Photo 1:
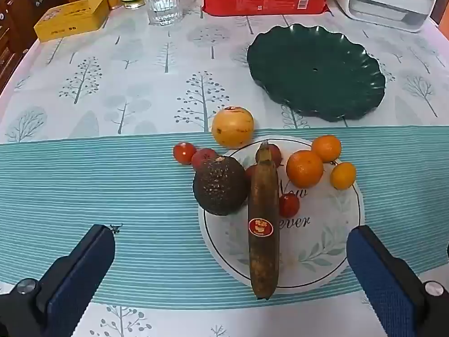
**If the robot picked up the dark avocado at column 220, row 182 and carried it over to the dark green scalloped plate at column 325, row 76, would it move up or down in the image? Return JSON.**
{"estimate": "up"}

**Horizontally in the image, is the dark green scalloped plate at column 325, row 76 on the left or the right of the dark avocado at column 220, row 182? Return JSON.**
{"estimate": "right"}

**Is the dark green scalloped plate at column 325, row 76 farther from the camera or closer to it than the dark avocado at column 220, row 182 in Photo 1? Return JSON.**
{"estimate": "farther"}

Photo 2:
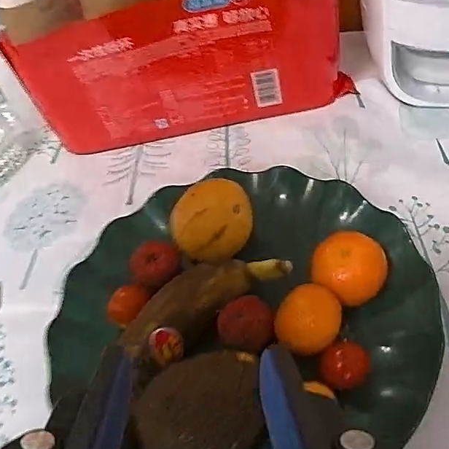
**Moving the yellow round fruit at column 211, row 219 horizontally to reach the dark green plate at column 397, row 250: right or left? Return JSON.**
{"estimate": "right"}

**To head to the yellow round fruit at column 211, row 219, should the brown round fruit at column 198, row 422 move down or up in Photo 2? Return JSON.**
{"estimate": "up"}

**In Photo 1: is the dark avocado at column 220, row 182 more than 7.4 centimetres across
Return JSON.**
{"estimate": false}

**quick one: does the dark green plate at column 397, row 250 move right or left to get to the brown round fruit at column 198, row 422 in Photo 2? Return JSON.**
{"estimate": "left"}

